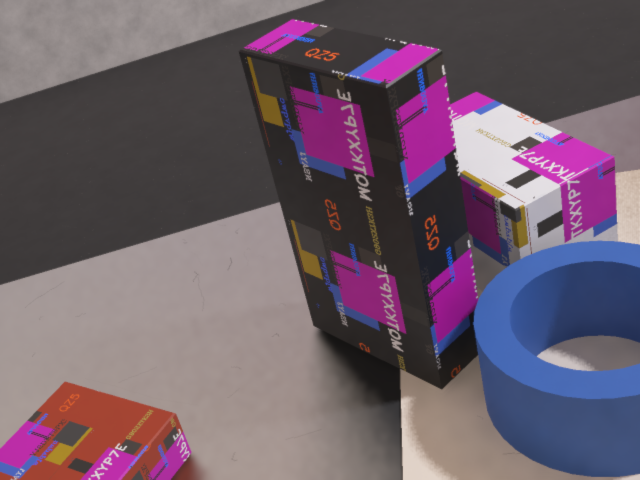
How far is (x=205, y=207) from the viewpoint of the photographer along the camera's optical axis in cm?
223.5

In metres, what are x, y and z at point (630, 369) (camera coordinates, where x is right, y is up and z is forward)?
(0.130, -0.054, 0.412)

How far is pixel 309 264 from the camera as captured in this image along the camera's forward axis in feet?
1.70

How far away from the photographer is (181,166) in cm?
241.6

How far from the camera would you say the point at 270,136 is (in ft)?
1.57

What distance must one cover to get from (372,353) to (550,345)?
92 millimetres

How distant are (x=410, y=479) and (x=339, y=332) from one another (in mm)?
108

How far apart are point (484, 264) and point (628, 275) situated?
0.276 feet

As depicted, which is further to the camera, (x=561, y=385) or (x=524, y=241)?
(x=524, y=241)

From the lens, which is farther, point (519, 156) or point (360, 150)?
point (519, 156)

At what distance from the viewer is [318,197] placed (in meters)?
0.48

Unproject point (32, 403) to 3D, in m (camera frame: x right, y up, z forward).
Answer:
(-0.161, -0.092, 0.552)

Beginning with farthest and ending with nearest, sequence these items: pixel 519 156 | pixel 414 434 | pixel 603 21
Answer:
pixel 603 21 > pixel 519 156 > pixel 414 434

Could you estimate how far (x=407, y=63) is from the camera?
1.344 ft

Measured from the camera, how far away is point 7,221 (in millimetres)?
2370

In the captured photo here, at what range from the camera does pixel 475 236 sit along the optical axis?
1.725ft

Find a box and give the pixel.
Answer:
(370, 191)

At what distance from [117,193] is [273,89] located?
6.473 ft
